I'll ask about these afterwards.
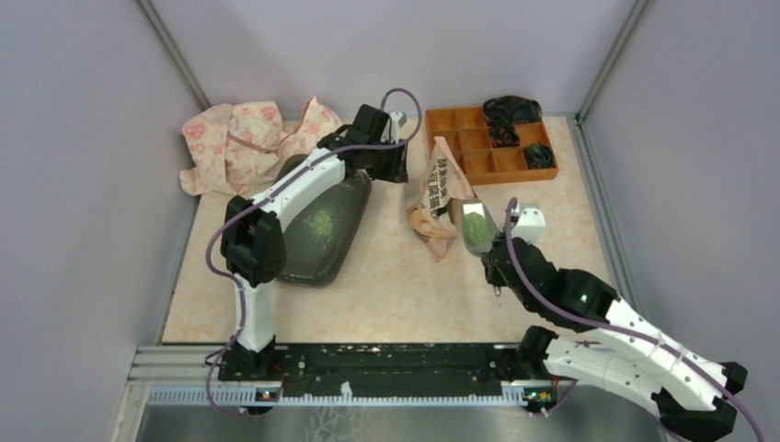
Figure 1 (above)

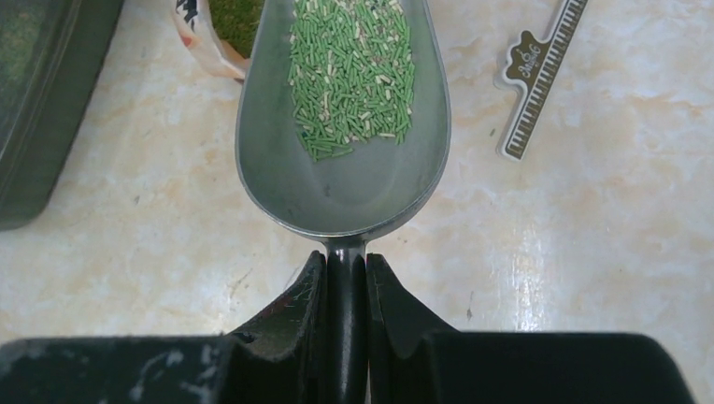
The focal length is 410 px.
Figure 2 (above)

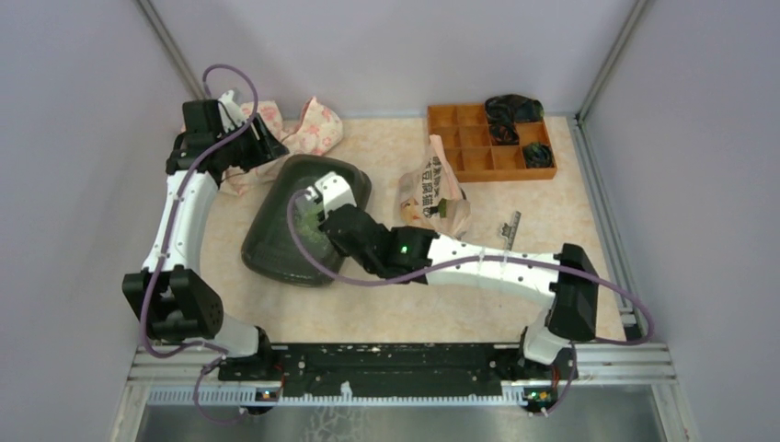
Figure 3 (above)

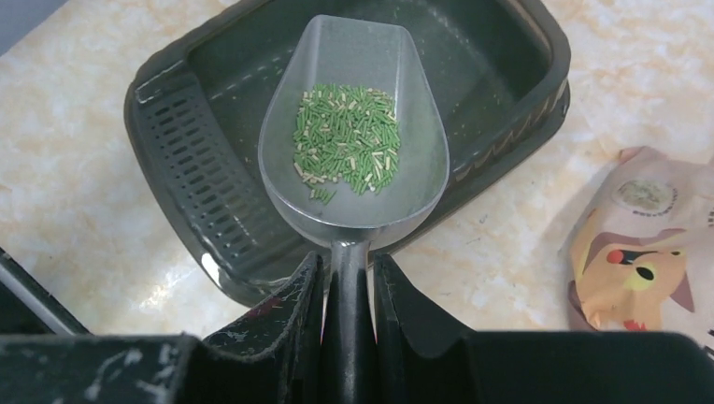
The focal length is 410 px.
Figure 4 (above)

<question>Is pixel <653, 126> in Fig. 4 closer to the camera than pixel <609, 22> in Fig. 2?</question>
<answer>no</answer>
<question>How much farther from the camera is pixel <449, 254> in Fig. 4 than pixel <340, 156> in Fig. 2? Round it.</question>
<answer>22 cm</answer>
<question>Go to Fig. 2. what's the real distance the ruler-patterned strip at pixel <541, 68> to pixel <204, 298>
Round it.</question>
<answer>34 cm</answer>
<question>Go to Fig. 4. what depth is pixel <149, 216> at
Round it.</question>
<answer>39 cm</answer>
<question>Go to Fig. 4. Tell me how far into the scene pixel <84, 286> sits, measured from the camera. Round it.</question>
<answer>37 cm</answer>
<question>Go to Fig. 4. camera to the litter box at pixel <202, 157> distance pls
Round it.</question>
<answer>33 cm</answer>
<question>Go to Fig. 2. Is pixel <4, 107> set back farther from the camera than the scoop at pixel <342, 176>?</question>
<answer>yes</answer>
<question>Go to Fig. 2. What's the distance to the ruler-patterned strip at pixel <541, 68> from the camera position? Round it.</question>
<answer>31 cm</answer>
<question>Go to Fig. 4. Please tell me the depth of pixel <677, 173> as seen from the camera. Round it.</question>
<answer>35 cm</answer>
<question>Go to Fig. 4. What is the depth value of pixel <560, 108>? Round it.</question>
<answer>34 cm</answer>
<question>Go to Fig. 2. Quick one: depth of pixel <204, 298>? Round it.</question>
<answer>36 cm</answer>
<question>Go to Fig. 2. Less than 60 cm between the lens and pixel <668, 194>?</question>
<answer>yes</answer>
